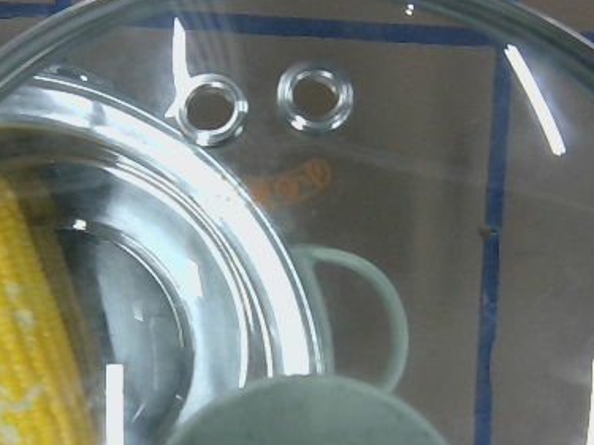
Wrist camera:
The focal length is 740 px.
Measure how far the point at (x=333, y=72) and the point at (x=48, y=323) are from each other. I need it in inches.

Approx. 8.2 inches.

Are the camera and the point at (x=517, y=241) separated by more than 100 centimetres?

No.

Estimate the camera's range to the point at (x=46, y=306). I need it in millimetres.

Approx. 288 millimetres.

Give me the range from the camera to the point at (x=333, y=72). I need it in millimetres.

Approx. 409 millimetres.

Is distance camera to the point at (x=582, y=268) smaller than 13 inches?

No.

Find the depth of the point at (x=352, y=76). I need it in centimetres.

Approx. 41.1 centimetres.

